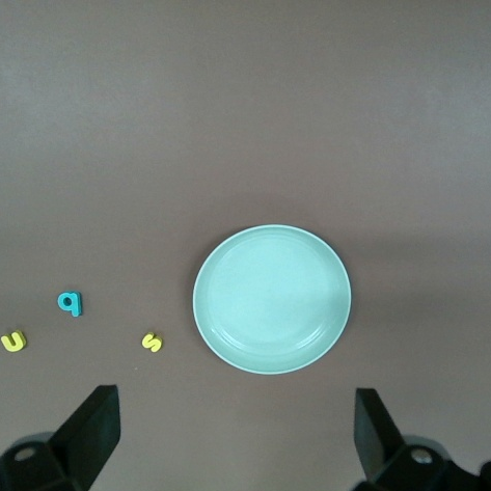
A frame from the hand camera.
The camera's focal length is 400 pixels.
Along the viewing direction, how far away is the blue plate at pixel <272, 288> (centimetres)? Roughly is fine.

52 cm

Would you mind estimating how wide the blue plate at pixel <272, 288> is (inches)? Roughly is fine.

8 in

